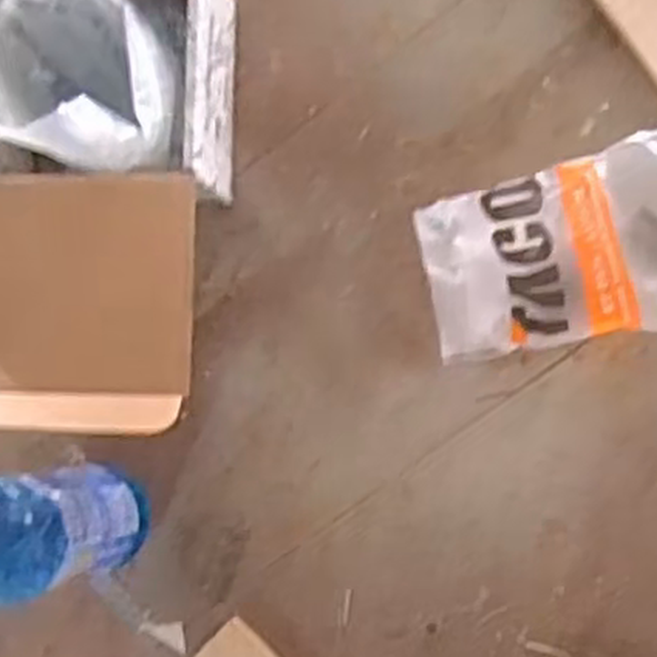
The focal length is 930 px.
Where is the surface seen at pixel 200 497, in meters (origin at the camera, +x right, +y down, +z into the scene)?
(-0.076, 0.101, 0.553)

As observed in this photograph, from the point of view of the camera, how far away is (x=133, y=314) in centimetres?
48.7

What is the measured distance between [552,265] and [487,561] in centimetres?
16.8

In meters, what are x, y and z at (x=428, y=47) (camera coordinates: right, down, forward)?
(0.058, -0.159, 0.554)

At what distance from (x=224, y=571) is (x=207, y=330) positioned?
0.144 metres

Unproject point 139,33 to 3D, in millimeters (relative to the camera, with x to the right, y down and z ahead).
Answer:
(-95, -147, 500)

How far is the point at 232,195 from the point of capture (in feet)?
1.872

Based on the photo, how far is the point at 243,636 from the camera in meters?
0.531

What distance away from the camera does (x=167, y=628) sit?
1.806 ft

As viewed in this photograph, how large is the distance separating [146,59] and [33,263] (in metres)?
0.119

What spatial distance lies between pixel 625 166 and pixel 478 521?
20.7 cm

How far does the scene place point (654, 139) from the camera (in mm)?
496

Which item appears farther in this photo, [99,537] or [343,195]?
[343,195]

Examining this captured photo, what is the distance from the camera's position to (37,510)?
17.41 inches

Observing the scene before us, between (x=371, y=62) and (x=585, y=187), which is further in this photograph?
(x=371, y=62)

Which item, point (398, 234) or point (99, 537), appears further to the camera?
point (398, 234)

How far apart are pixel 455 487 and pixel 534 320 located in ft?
0.337

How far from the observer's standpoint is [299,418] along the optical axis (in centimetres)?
54.4

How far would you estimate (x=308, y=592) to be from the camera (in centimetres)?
53.2

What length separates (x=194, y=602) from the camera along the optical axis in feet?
1.796
